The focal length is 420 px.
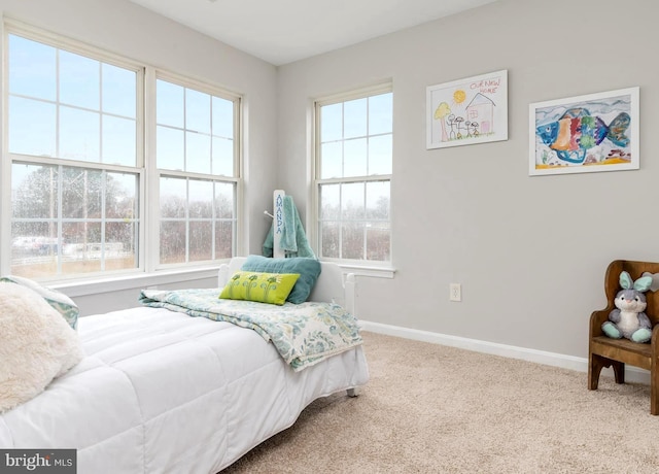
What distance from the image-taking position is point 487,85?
119 inches

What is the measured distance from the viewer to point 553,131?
9.06 feet

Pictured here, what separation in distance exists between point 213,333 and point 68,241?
173cm

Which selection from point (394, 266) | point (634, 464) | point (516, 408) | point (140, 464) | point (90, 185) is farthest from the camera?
point (394, 266)

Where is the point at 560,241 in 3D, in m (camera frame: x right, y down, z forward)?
(1.52, 0.03, 2.78)

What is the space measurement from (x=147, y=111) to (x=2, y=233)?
131 cm

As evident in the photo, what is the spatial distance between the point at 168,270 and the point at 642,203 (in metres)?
3.32

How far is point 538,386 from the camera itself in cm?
246

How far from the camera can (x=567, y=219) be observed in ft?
9.02

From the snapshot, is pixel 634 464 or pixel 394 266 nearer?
pixel 634 464

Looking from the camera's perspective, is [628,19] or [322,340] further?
[628,19]

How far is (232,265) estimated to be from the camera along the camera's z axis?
272 cm

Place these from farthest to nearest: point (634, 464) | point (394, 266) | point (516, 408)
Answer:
point (394, 266) > point (516, 408) > point (634, 464)

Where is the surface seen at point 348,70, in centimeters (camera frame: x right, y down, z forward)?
(17, -148, 375)

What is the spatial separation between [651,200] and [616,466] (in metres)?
1.58

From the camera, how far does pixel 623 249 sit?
2568 millimetres

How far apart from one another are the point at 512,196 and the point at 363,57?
68.9 inches

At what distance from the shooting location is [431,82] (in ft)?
10.8

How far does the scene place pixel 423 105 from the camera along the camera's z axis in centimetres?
333

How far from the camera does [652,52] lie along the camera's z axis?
246 centimetres

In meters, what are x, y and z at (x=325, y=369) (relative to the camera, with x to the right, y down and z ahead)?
(-0.02, 0.64, 2.05)

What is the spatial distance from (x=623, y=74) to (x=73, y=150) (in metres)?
3.53

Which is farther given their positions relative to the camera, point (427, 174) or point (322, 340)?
point (427, 174)
